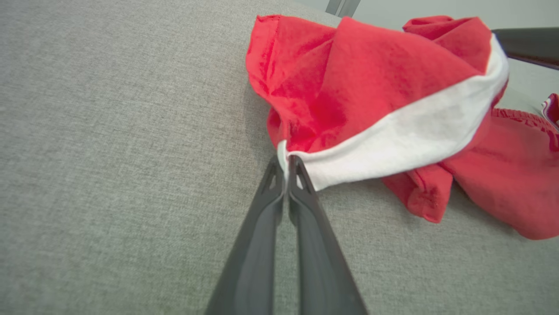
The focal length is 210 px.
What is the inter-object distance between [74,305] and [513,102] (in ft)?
1.69

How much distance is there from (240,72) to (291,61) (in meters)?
0.05

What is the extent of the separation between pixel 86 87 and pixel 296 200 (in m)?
0.15

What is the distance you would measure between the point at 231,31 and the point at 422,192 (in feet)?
0.67

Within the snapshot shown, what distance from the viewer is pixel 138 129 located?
0.12m

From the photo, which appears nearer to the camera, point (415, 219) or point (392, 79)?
point (392, 79)

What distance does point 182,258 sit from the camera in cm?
9.7

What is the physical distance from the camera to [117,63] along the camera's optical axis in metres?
0.14

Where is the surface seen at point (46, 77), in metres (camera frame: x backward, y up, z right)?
(-0.125, 0.044, -0.145)

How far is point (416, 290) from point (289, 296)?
77 millimetres

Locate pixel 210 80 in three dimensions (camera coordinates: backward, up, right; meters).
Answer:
(-0.157, 0.050, -0.051)

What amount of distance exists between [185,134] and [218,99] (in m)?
0.04

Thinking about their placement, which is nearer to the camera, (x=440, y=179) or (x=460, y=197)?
(x=440, y=179)

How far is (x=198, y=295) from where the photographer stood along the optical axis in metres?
0.09

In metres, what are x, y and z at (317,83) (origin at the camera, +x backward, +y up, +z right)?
(-0.128, 0.039, 0.023)

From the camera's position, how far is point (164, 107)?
5.28 inches

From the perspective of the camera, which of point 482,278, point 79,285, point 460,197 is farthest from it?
point 460,197

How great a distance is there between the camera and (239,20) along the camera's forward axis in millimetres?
218

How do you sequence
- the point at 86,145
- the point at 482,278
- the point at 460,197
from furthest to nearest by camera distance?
the point at 460,197, the point at 482,278, the point at 86,145

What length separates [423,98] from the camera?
4.17 inches

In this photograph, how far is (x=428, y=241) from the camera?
133 mm

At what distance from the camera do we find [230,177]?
12.1 cm
